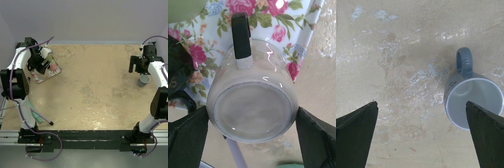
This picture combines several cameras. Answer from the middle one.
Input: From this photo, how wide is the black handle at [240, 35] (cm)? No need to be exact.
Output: 1 cm
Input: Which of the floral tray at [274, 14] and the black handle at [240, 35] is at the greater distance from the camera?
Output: the floral tray
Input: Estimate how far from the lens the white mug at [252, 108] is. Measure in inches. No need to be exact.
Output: 5 in
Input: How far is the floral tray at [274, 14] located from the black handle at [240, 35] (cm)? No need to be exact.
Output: 9 cm
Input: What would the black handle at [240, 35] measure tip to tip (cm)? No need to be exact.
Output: 3 cm
